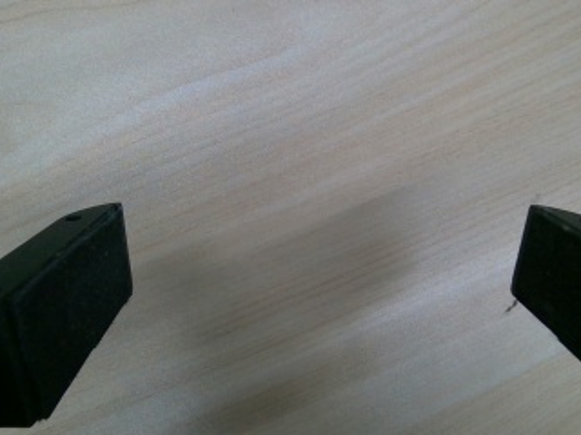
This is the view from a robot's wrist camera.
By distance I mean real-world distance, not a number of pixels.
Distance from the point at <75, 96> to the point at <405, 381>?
137 mm
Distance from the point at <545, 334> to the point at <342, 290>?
73 mm
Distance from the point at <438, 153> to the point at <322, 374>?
82 mm
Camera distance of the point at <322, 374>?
125 mm
